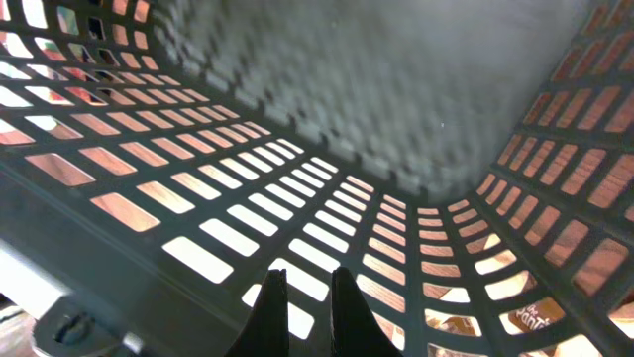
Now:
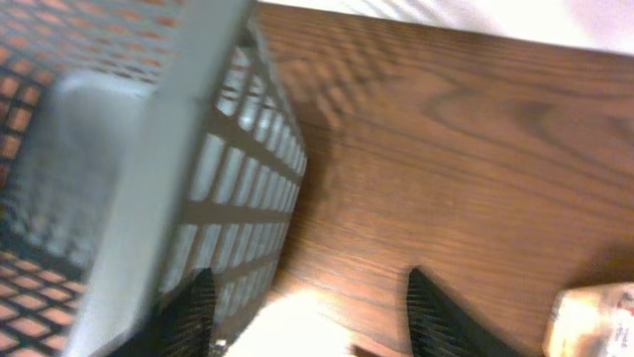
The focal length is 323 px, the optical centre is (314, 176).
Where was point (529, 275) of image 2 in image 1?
out of view
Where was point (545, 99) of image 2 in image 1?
out of view
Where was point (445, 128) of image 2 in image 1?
out of view
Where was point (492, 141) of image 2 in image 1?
out of view
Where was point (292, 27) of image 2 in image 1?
out of view
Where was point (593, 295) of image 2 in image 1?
out of view
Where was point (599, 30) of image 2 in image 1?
out of view
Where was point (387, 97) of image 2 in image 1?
out of view
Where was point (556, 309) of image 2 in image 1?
out of view
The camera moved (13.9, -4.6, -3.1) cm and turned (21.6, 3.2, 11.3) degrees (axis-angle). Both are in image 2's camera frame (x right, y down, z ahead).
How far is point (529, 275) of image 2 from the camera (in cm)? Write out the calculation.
Same point in image 1: out of view, so can't triangulate
Estimated depth ≈ 29.8 cm
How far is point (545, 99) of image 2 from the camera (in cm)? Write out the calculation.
Same point in image 1: out of view, so can't triangulate
Estimated depth ≈ 32.0 cm
